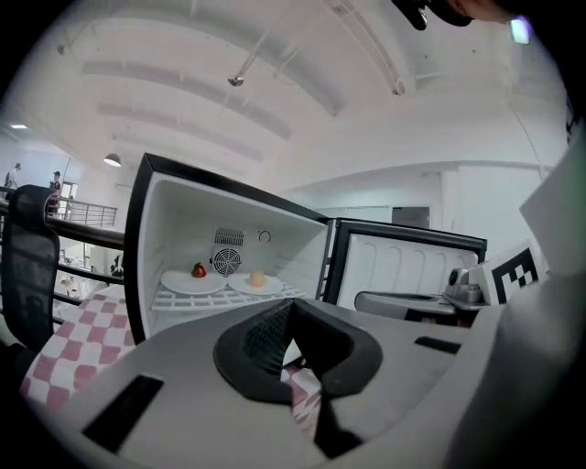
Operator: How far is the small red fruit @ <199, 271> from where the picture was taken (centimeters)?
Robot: 29.8 cm.
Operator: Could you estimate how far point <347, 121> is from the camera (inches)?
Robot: 75.6 in.
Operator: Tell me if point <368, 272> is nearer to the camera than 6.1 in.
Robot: No.
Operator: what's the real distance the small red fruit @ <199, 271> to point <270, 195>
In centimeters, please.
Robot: 25.9 cm.
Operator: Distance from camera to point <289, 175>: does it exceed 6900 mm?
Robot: No.
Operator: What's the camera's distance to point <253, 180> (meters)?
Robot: 3.845 m.
